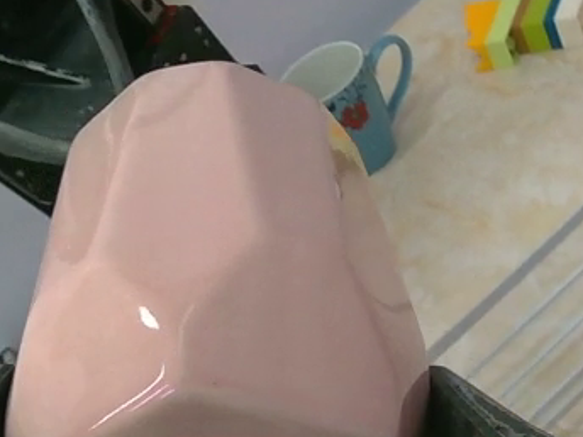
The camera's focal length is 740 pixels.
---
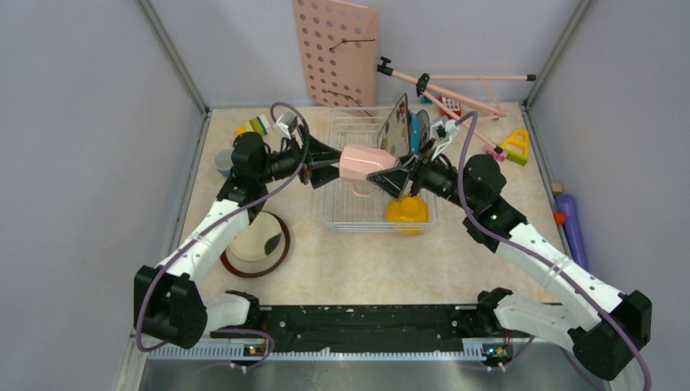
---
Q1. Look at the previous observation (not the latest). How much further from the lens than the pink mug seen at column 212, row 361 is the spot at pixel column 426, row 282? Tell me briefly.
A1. The spot at pixel column 426, row 282 is farther by 471 millimetres.

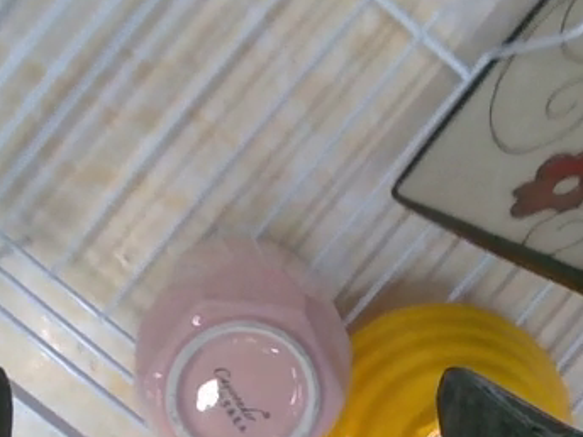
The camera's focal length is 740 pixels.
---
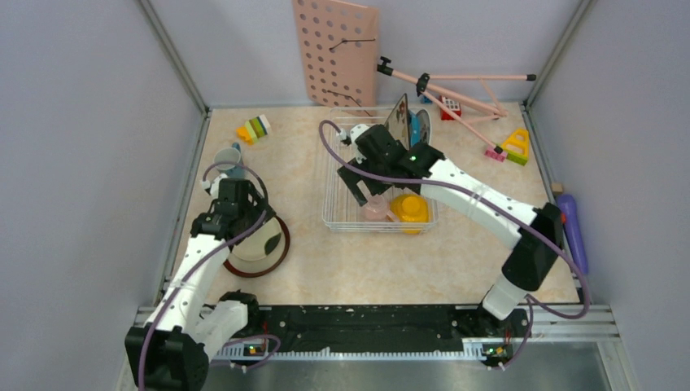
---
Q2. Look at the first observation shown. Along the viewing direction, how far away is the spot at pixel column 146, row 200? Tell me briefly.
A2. Roughly 127 millimetres.

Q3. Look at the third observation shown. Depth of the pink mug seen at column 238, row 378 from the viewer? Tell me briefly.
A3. 223 millimetres, roughly.

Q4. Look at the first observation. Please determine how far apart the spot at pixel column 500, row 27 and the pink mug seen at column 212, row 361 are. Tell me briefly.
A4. Around 639 millimetres.

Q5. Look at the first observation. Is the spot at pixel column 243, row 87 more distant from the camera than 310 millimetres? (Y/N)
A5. N.

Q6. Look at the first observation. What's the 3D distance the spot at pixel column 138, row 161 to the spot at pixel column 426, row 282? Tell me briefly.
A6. Approximately 461 millimetres.

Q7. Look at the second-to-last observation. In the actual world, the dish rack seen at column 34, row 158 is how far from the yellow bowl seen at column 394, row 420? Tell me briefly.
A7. Around 207 millimetres.

